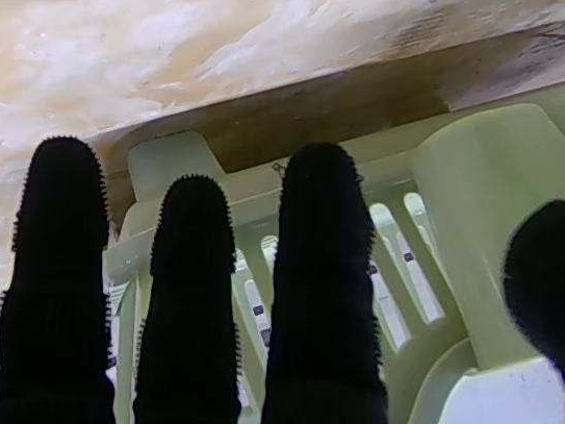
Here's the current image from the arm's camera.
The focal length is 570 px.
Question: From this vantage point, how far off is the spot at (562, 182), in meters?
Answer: Close to 0.261 meters.

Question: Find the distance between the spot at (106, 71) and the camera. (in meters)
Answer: It's about 0.210 meters away.

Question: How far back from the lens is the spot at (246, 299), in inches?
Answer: 11.1 inches or so.

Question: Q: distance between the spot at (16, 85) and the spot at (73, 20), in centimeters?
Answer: Somewhere around 4.0 centimeters.

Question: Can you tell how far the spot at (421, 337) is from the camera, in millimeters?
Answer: About 287 millimeters from the camera.

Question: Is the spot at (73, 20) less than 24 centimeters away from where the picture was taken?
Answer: yes

